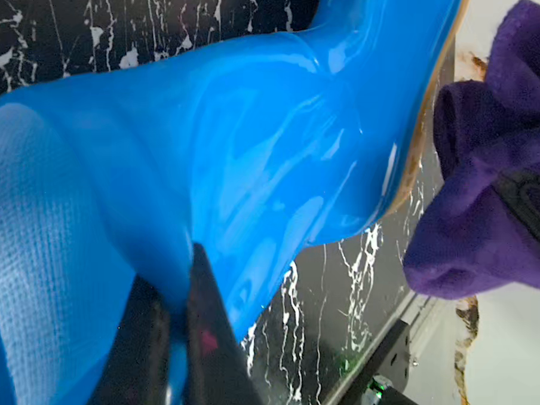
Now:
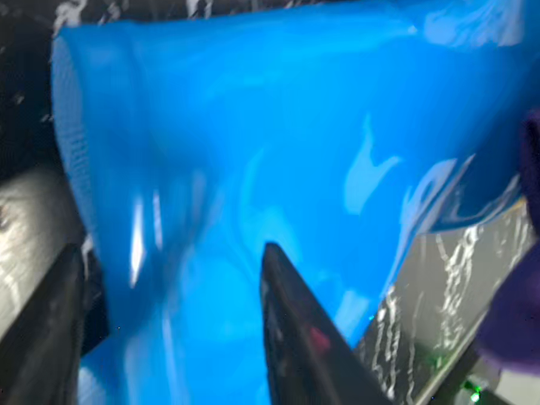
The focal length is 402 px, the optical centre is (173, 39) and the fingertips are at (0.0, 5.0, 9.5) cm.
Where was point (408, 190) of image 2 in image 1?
[303, 191]
